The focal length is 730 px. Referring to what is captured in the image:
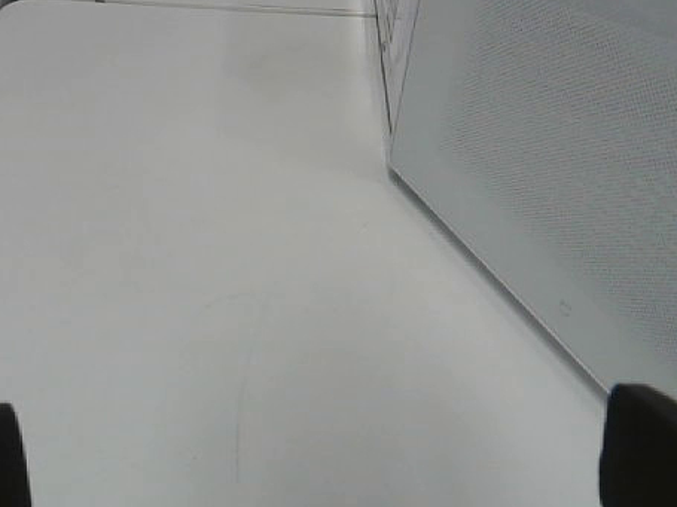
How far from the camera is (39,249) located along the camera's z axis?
0.455 metres

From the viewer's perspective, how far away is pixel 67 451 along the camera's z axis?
14.44 inches

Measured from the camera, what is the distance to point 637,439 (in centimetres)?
11.1

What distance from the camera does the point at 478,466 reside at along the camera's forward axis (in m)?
0.382

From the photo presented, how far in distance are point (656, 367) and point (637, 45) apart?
0.159 meters

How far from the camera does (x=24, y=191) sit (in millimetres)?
488

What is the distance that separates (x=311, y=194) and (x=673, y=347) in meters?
0.247

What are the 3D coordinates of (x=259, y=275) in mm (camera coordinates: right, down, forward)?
(-49, 14, 456)

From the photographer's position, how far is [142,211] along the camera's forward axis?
0.484 m

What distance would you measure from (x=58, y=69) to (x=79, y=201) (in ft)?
0.518

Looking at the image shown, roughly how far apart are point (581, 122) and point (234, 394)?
0.226 m

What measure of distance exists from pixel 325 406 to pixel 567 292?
0.149 m

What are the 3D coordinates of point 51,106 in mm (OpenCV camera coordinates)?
(-218, -112, 551)

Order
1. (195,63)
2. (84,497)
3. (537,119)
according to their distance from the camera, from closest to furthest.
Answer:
(84,497), (537,119), (195,63)

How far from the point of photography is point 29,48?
0.599m

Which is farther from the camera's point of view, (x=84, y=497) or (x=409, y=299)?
(x=409, y=299)

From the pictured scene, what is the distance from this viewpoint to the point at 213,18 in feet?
2.133

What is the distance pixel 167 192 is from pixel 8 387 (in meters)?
0.169

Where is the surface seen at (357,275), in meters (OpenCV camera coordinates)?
(0.012, 0.014, 0.462)

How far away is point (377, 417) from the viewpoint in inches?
15.59

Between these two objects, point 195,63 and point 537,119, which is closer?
point 537,119

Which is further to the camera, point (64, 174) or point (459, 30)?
point (64, 174)

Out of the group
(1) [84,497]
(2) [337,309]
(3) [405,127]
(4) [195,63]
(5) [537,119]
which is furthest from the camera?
(4) [195,63]
